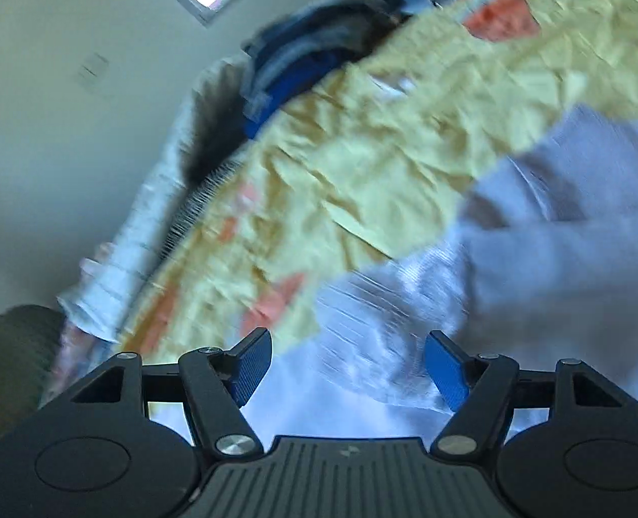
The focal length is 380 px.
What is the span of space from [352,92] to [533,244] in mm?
371

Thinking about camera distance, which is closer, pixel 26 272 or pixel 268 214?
pixel 268 214

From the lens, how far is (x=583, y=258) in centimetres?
13.7

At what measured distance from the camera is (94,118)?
1591 millimetres

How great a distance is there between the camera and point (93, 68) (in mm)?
1491

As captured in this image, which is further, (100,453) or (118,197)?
(118,197)

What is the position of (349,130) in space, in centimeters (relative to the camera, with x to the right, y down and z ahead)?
(3.1, -13.5, 37.7)

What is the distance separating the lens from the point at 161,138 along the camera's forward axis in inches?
69.25

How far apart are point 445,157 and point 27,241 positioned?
7.334ft

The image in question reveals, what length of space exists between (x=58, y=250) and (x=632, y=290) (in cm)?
227.5

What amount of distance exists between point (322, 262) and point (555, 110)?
0.203 metres

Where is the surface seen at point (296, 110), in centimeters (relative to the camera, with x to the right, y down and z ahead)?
(-3.3, -20.3, 48.9)

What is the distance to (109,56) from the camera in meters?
1.500

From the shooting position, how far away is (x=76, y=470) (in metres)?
0.044

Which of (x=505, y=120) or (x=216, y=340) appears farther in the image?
(x=216, y=340)

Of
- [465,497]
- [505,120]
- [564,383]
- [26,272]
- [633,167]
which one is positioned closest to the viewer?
[465,497]

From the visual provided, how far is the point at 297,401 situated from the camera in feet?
0.723

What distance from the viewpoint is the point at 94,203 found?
1744 millimetres

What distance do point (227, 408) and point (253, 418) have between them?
18.8 centimetres

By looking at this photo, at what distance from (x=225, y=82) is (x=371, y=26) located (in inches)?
22.49

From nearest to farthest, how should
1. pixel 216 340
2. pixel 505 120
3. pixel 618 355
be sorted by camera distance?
pixel 618 355 < pixel 505 120 < pixel 216 340

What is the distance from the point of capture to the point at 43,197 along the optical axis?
1621 mm

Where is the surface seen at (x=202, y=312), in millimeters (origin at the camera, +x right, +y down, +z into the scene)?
(-122, 56, 380)
